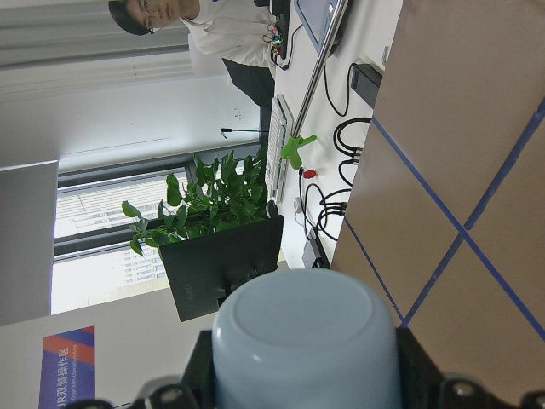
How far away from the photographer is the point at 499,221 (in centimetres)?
41.6

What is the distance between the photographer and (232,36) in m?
1.50

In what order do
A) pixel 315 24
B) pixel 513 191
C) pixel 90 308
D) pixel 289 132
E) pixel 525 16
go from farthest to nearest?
pixel 90 308 → pixel 289 132 → pixel 315 24 → pixel 513 191 → pixel 525 16

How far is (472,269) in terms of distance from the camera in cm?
47.1

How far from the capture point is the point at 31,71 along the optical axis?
3.13 m

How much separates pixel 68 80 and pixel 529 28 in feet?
11.84

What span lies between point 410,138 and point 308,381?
485mm

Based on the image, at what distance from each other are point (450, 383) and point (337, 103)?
84.0cm

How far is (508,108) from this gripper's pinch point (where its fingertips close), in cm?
33.8

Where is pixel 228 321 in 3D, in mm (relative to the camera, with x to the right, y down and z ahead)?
(-14, 36, 121)

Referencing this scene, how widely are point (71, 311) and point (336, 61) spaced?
2418 mm

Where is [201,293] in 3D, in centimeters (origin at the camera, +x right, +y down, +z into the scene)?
(-21.3, 26.1, 116.0)

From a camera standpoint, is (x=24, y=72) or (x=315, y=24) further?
(x=24, y=72)

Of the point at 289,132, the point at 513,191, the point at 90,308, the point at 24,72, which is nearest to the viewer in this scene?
the point at 513,191

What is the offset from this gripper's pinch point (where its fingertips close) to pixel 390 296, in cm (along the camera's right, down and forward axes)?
(18.7, 10.0, 51.7)

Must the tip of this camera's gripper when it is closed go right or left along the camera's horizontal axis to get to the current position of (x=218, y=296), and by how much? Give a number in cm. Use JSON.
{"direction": "left", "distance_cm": 18.2}

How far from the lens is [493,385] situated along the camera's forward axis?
474 millimetres

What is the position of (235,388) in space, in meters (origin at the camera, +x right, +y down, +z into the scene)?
(-0.011, 0.051, 0.111)

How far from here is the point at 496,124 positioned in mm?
395

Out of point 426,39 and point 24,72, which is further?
point 24,72

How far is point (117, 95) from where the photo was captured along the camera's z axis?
3481 mm

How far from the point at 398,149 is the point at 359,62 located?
0.28m

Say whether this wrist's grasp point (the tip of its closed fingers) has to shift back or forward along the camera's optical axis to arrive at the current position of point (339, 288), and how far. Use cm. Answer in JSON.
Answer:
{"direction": "back", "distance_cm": 2.6}

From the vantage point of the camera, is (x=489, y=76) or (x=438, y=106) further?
(x=438, y=106)

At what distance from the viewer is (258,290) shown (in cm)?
13.6

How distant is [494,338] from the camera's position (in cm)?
45.8

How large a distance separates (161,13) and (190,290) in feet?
3.01
